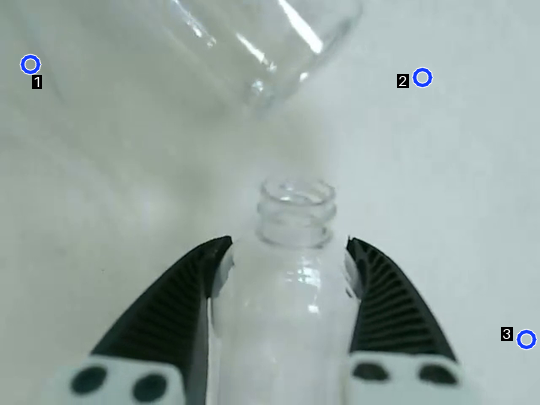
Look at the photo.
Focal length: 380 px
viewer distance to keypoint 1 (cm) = 11.6
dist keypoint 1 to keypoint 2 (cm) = 12.2
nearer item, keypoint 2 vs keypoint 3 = keypoint 2
